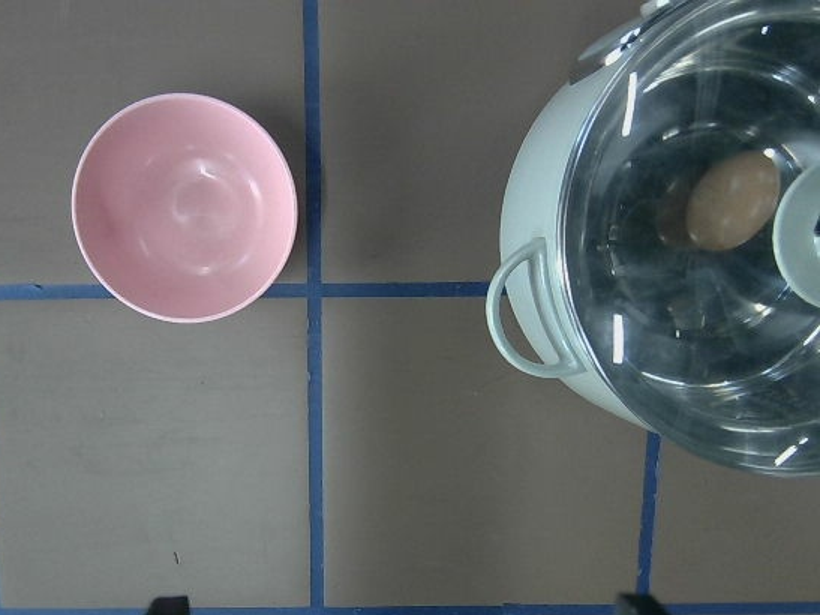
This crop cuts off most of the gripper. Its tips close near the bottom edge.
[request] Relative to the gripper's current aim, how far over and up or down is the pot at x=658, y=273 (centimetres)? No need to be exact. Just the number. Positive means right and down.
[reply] 18, -8
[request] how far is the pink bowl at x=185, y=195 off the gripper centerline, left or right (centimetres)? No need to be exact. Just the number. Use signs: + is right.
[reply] -12
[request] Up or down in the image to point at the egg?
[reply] up
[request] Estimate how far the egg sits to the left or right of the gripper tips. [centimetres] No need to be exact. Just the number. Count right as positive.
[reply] 21
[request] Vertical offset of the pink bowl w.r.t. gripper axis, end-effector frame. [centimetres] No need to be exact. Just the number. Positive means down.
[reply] -14
